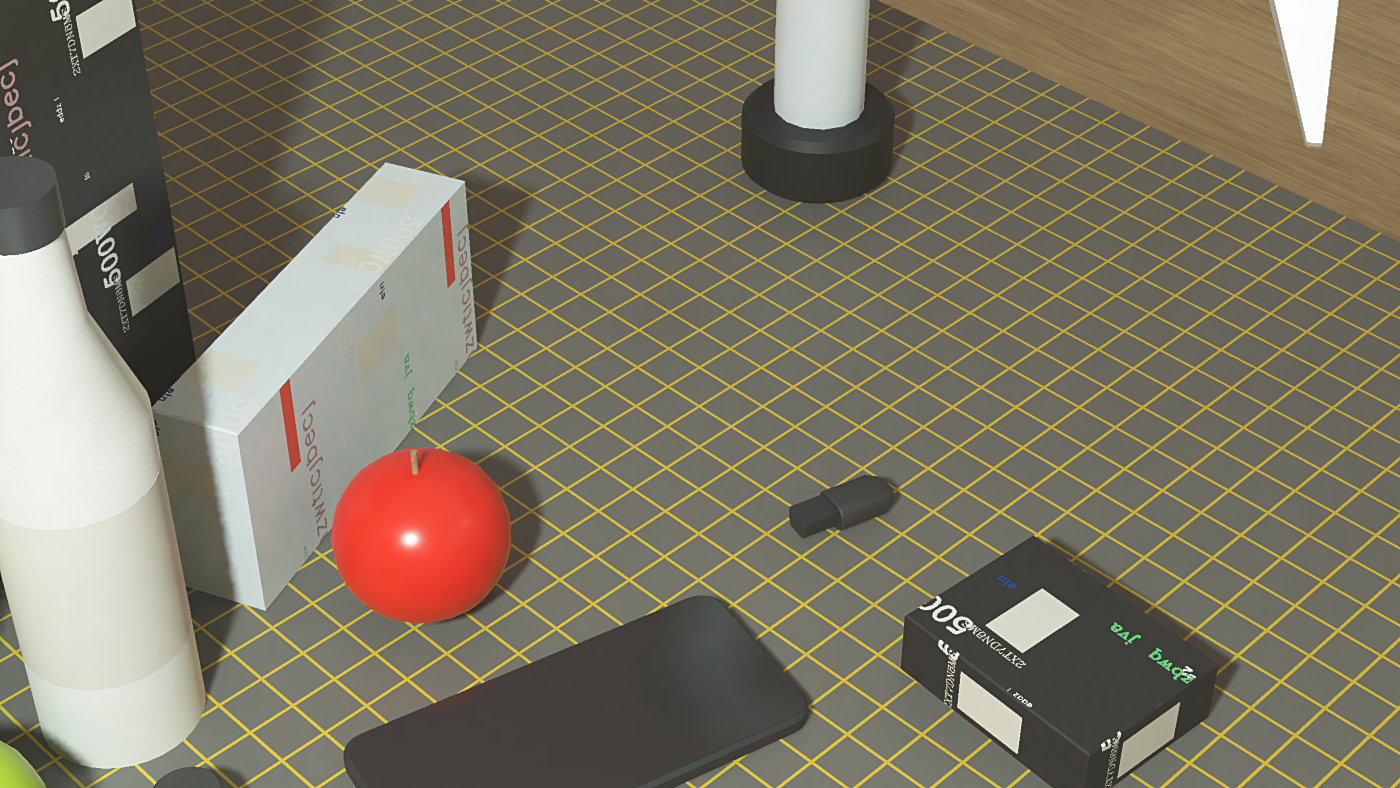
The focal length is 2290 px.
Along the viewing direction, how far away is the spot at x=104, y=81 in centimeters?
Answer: 85.4 cm.
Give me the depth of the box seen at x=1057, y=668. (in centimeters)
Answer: Close to 82.1 cm.
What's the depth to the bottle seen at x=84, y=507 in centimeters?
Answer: That's 74.7 cm.
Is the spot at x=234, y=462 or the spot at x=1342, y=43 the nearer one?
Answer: The spot at x=234, y=462 is in front.
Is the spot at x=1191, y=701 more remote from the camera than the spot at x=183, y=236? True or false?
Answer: false
